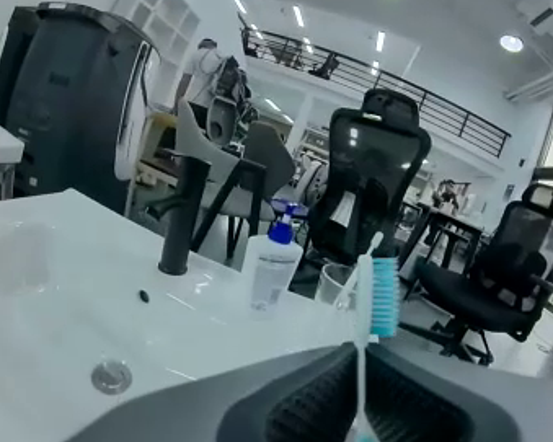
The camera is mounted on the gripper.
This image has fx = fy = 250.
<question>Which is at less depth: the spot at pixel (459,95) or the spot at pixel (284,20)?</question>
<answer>the spot at pixel (459,95)</answer>
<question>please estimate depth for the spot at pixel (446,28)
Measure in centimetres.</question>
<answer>346cm</answer>
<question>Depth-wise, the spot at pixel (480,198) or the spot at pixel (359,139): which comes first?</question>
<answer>the spot at pixel (359,139)</answer>
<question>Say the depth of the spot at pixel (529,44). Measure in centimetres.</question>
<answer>245cm</answer>
